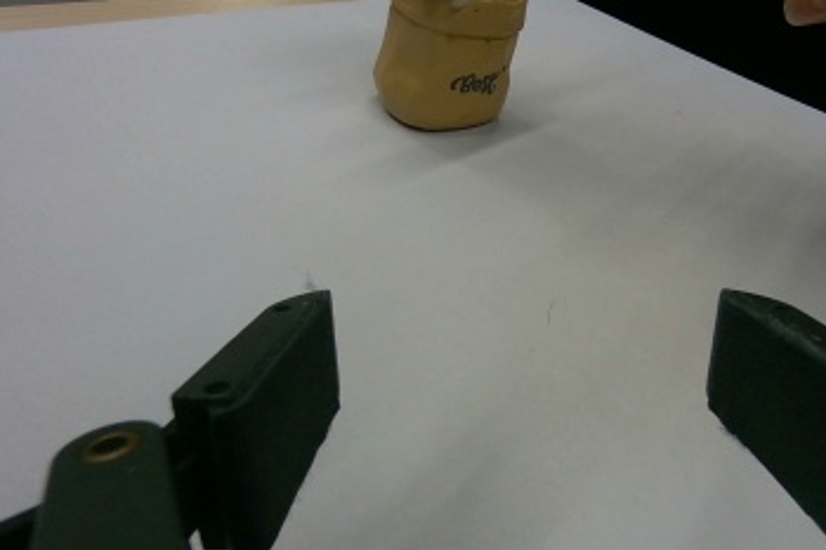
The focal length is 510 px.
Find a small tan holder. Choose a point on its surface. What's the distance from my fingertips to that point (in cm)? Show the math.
Where the fingertips would meet: at (527, 317), depth ≈ 11.4 cm
Small tan holder: at (444, 62), depth ≈ 28.7 cm
Forward = object depth - fingertip depth = 28.7 - 11.4 = 17.3 cm
Right of the fingertips ≈ -3.2 cm
Down from the fingertips ≈ -13.2 cm
Total distance = sqrt(forward^2 + right^2 + down^2) = sqrt(17.3^2 + (-3.2)^2 + (-13.2)^2) = 22.0 cm
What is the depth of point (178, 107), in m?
0.282
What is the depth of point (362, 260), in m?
0.226
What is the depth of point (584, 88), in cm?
41.5
